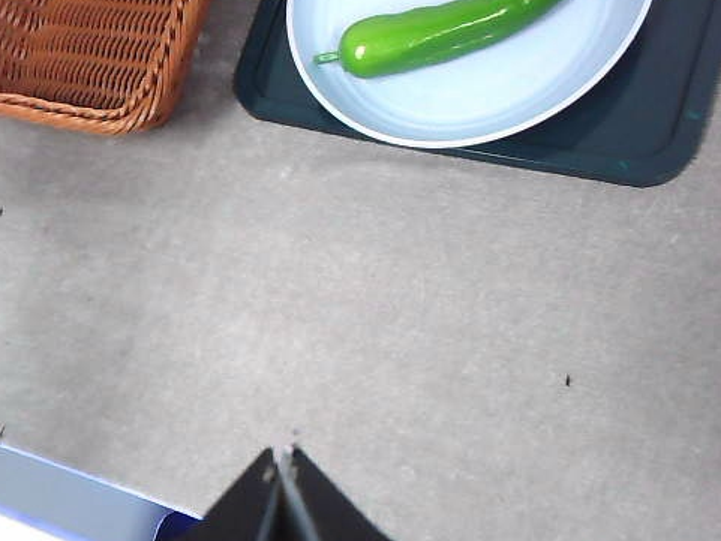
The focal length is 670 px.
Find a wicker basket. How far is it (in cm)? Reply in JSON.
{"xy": [75, 53], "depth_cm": 47.8}
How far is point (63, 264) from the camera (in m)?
0.460
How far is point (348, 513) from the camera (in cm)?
10.1
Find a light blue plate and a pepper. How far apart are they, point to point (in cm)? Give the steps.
Light blue plate: at (477, 98), depth ≈ 38.3 cm
Pepper: at (438, 33), depth ≈ 37.0 cm
Gap across the image ≈ 3.9 cm
Depth gap = 38.3 − 37.0 = 1.3 cm
Total distance = √(gap across the image² + depth gap²) = √(3.9² + 1.3²) = 4.1 cm
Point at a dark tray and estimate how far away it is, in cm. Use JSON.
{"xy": [634, 131], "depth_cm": 35.7}
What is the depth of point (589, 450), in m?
0.334
